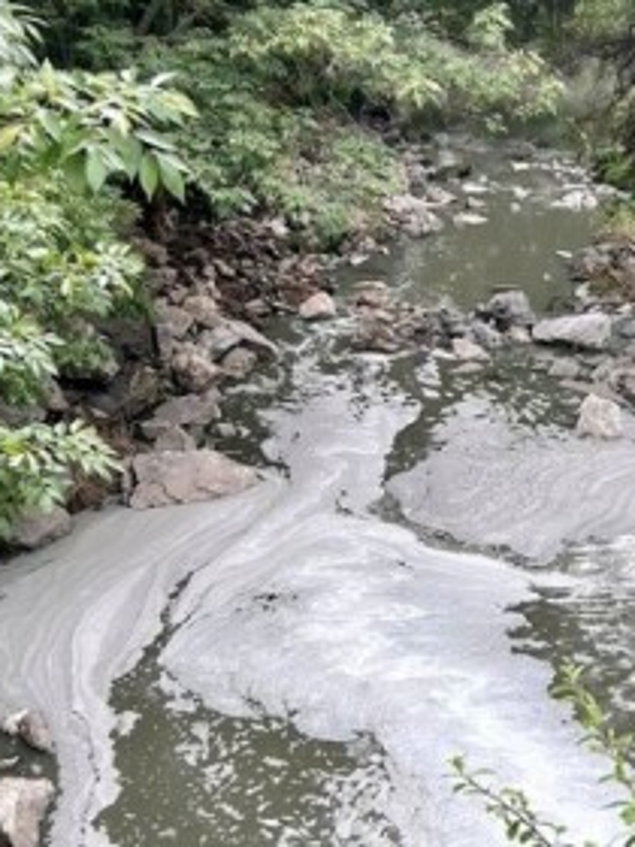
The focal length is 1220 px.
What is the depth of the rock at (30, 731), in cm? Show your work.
Edges: (4, 720), (53, 749)
Physical span: about 30.3 cm
Span in pixels = sqrt((53 - 4)^2 + (749 - 720)^2) = 57 px
Distance = focal length * physical span / span in pixels = 1220 * 30.3 / 57 = 648.5 cm
